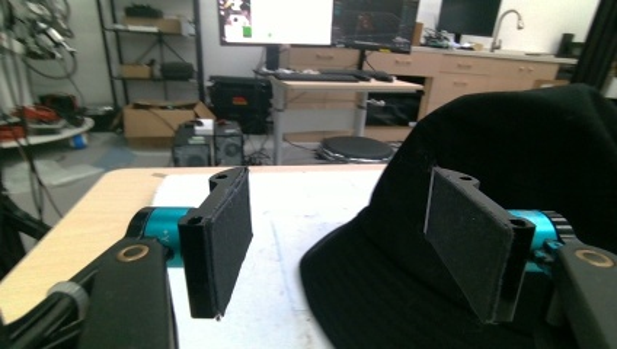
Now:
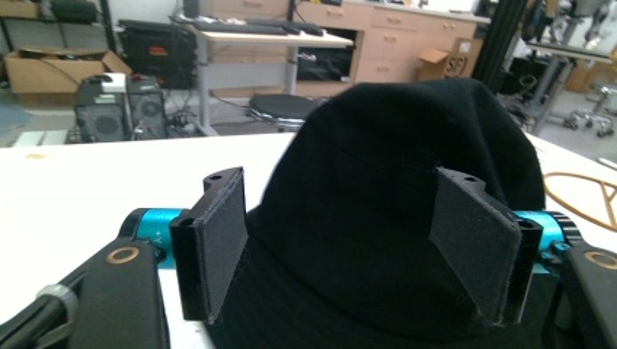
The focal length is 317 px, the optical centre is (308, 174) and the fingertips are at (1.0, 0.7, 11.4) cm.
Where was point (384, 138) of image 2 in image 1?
[493, 141]
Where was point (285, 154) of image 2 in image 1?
[394, 158]
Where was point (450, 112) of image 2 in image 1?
[566, 110]
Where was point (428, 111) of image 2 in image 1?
[541, 112]
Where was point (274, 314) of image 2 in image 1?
[385, 306]
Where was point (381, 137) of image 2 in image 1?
[490, 140]
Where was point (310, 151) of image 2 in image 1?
[418, 155]
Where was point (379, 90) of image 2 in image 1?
[487, 97]
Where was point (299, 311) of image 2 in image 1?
[411, 303]
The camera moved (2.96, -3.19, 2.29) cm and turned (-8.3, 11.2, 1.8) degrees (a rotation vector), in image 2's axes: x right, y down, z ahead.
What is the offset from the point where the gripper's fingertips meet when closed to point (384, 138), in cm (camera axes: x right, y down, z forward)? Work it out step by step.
In image 1: (493, 141)
Lens distortion: small
With the camera's turn undone = (493, 141) rotated by (8.3, -11.2, -1.8) degrees = (419, 94)
Disparity in y = 94 - 138 = -44 px
Pixels from centre = 94 - 174 = -80 px
Depth = (focal length * move down - pixels from centre * move ahead) / disparity = (317 * (-3.19) - (-80) * 2.29) / (-44) = (-1011.23 - (-183.2)) / (-44) = -828.03 / (-44) = 18.8 cm
Right of the camera = (x - centre x) * depth / focal length = (384 - 308) * 18.8 / 317 = 4.5 cm
Down from the camera = (y - centre y) * depth / focal length = (138 - 174) * 18.8 / 317 = -2.1 cm
Offset = (right, down, depth) - fingertips = (4.5, -2.1, 18.8) - (1.0, 0.7, 11.4) = (3.5, -2.8, 7.4) cm
Between the fingers? no
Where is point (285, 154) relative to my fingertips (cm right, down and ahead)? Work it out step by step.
In image 1: (394, 158)
Lens distortion: small
With the camera's turn undone = (394, 158) rotated by (8.3, -11.2, -1.8) degrees = (330, 111)
Disparity in x = 330 - 285 = 45 px
Pixels from centre = 330 - 308 = 22 px
Depth = (focal length * move right - pixels from centre * move ahead) / disparity = (317 * 2.96 - 22 * 2.29) / 45 = (938.32 - 50.38) / 45 = 887.94 / 45 = 19.7 cm
Right of the camera = (x - centre x) * depth / focal length = (285 - 308) * 19.7 / 317 = -1.4 cm
Down from the camera = (y - centre y) * depth / focal length = (154 - 174) * 19.7 / 317 = -1.2 cm
Offset = (right, down, depth) - fingertips = (-1.4, -1.2, 19.7) - (1.0, 0.7, 11.4) = (-2.4, -1.9, 8.3) cm
Between the fingers? no
